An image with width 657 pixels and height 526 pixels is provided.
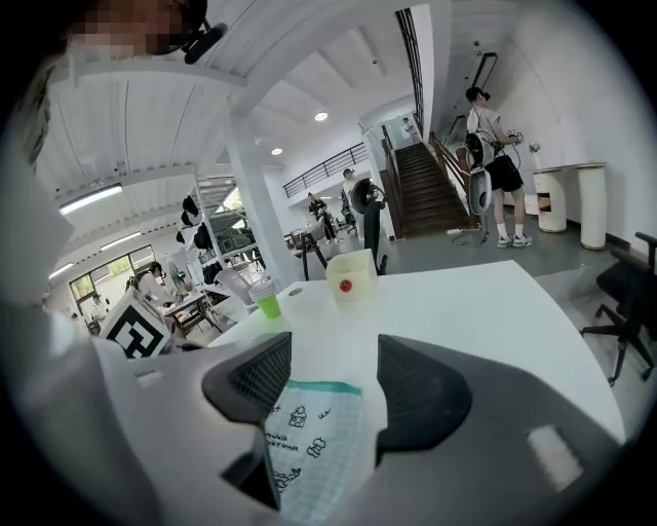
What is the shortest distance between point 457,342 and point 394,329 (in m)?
0.11

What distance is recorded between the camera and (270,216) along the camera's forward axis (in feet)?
5.18

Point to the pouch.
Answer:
(313, 443)

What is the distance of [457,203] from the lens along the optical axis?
2.45 metres

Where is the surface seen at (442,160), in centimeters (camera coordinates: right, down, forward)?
(267.8, -234.6, 286.3)

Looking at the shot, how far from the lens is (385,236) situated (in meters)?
3.30

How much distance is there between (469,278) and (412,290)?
5.88 inches

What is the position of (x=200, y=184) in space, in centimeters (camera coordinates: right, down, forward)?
(-134.9, -75.9, 121.0)

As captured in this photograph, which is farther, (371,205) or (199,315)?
(199,315)

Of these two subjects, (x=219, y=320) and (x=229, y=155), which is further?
(x=219, y=320)

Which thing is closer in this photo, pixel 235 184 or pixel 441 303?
pixel 441 303

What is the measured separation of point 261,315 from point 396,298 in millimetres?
423

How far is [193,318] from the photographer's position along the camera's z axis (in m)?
1.82

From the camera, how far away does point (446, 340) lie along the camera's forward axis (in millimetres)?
193

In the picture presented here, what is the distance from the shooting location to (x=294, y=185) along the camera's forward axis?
17.087ft

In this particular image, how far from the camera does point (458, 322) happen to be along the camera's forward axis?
213mm

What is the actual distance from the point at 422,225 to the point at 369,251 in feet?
9.36

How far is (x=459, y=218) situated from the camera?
2263mm
